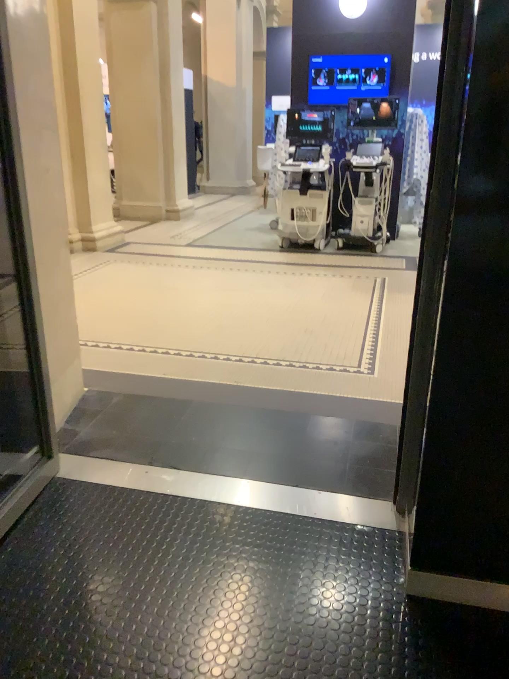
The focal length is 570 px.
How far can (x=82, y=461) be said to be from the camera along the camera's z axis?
2.32 metres

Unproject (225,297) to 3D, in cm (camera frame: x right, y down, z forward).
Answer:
(-23, -29, 472)

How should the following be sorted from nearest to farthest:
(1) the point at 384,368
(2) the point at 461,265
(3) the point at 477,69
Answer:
1. (3) the point at 477,69
2. (2) the point at 461,265
3. (1) the point at 384,368

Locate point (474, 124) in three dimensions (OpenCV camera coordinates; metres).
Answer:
(0.50, -0.46, 1.27)

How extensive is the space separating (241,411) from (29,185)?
1.41m

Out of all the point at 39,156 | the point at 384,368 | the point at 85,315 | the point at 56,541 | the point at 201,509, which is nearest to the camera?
the point at 56,541

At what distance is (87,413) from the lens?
9.04ft

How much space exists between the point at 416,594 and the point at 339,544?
30cm

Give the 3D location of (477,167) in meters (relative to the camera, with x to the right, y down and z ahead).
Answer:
(0.51, -0.38, 1.29)

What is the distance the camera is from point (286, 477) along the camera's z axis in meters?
2.26

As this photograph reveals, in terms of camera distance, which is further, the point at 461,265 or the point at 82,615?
the point at 82,615

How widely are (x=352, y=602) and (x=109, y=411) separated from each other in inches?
61.3

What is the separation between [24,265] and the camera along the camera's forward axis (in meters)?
2.08

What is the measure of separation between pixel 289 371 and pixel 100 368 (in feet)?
3.58

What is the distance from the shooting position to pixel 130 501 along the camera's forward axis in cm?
211

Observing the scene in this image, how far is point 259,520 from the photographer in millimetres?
2012

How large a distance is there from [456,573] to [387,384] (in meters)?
1.49

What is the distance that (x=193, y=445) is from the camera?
249cm

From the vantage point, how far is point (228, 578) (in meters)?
1.77

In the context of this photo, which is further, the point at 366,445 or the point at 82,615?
the point at 366,445

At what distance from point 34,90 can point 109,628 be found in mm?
2036

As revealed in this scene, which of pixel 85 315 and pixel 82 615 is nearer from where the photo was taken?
pixel 82 615

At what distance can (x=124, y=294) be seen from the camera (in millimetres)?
4801
